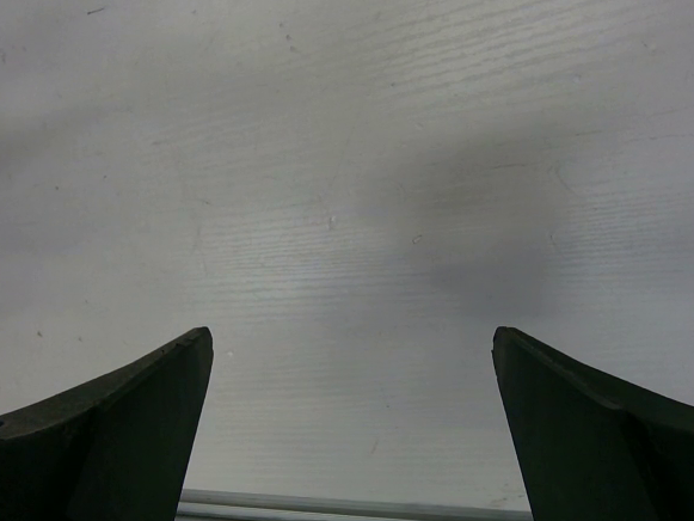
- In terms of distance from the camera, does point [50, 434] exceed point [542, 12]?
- No.
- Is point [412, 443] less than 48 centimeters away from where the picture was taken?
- Yes.
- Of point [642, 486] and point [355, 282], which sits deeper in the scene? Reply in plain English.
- Point [355, 282].
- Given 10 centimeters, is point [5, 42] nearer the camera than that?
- No.
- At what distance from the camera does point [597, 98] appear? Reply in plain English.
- Its depth is about 15.9 centimeters.
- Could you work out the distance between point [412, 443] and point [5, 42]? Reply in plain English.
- Straight line: 27.9 centimeters.
